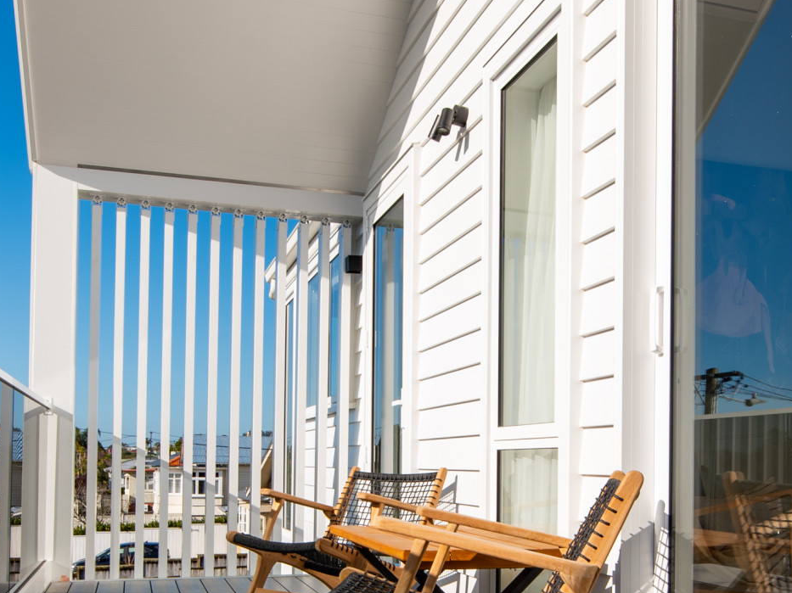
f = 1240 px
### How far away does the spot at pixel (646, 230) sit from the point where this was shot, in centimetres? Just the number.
343.5

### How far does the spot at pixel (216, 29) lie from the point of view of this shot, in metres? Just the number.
6.059

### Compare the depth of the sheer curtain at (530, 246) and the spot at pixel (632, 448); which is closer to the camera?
spot at pixel (632, 448)

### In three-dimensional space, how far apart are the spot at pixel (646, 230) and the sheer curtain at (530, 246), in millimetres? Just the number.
993

